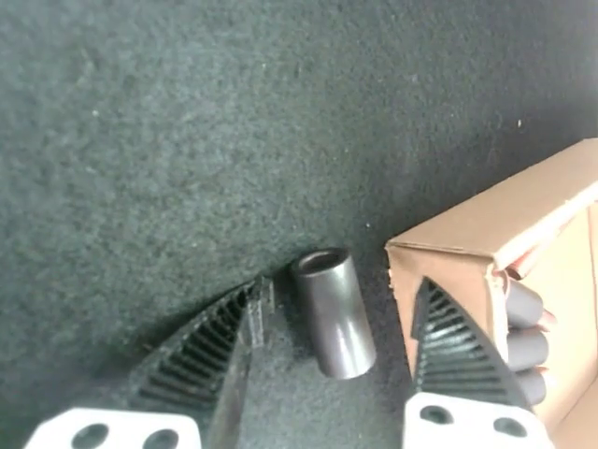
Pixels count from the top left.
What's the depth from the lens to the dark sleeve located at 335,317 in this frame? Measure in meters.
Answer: Around 0.129 m.
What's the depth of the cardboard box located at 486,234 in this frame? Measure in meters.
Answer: Around 0.149 m.
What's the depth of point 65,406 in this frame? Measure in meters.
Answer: Around 0.104 m.
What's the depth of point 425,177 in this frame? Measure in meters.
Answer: Around 0.172 m.
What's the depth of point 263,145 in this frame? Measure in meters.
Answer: Around 0.126 m.
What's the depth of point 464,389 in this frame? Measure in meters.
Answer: Around 0.087 m.
